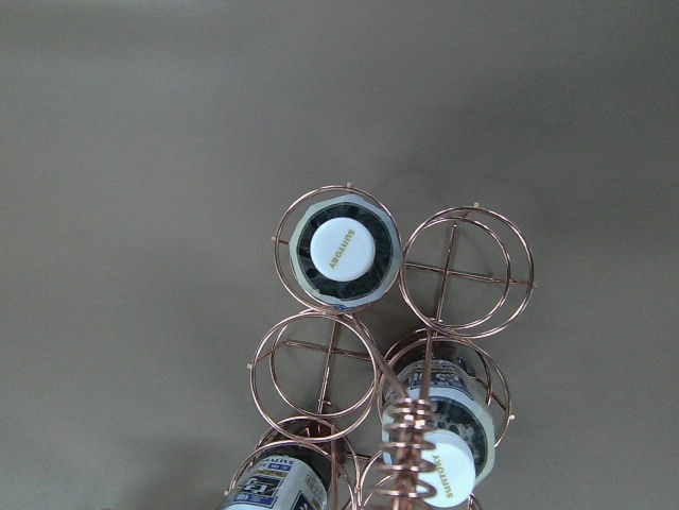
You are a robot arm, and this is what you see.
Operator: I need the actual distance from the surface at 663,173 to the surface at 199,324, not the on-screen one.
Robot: Approximately 0.433 meters
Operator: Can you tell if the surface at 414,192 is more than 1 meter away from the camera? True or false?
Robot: False
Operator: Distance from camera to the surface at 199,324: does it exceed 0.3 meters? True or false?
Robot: True
